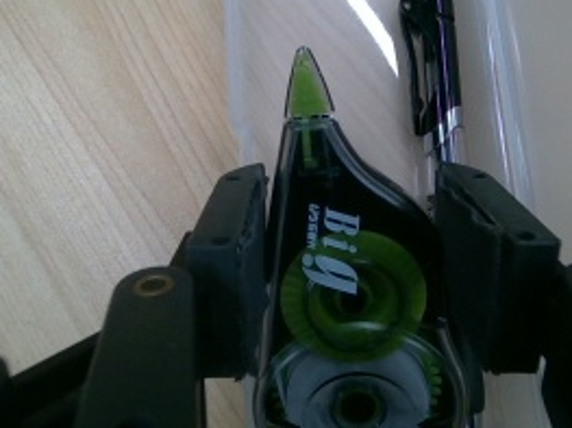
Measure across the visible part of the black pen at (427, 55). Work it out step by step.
True span ≈ 1.3 cm
Opposite edges: (410, 57), (456, 52)
Span in pixels = √((456 - 410)² + (57 - 52)²) = 46 px
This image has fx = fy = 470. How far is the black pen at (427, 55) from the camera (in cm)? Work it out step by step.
Distance from the camera = focal length × true span / span in pixels = 470 × 1.3 / 46 = 13.3 cm
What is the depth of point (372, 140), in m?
0.14
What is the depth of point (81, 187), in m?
0.13
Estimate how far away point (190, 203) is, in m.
0.14
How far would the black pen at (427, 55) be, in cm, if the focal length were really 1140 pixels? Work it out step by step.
Distance from the camera = focal length × true span / span in pixels = 1140 × 1.3 / 46 = 32.2 cm
